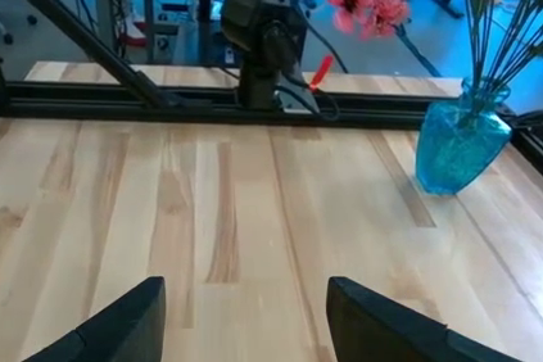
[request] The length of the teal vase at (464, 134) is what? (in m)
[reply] 0.124 m.
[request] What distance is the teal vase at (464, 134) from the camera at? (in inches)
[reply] 17.2 in.
